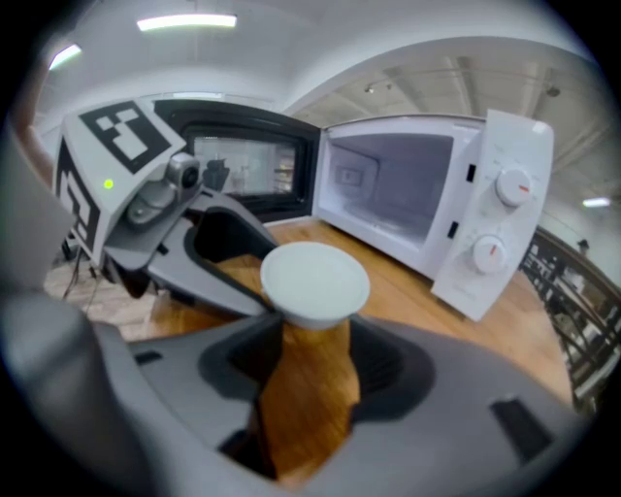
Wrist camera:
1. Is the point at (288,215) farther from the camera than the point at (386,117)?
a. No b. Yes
b. Yes
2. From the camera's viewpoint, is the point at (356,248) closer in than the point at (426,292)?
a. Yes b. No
b. No
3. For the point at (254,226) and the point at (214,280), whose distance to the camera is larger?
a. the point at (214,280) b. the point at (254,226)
b. the point at (254,226)
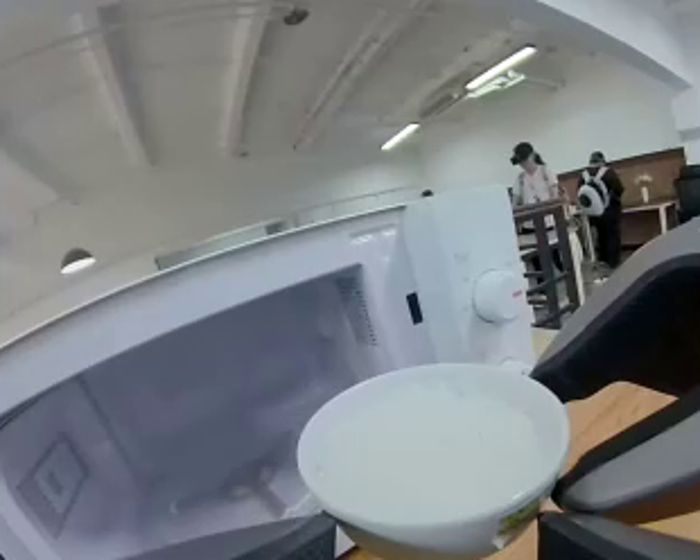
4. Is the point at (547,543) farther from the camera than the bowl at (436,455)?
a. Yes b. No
b. No
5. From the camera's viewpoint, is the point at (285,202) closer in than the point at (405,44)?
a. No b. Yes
a. No
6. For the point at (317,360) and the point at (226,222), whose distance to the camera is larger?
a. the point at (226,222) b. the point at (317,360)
a. the point at (226,222)
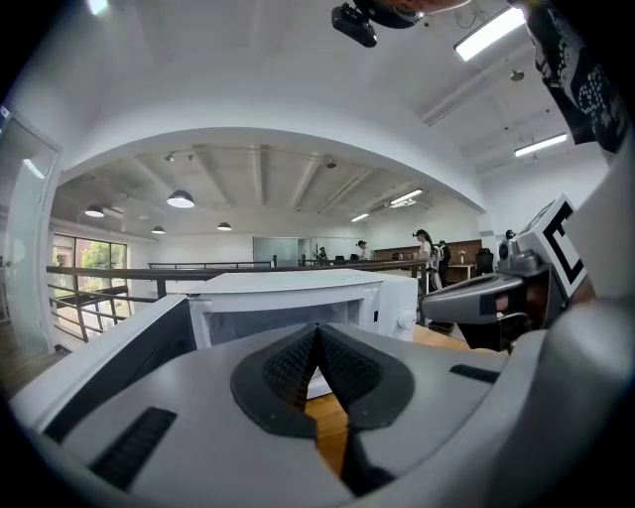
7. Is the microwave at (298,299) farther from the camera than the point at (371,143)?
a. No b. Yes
a. No
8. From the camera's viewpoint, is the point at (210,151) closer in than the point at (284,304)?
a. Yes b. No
b. No
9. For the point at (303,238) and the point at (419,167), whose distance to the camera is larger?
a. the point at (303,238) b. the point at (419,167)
a. the point at (303,238)
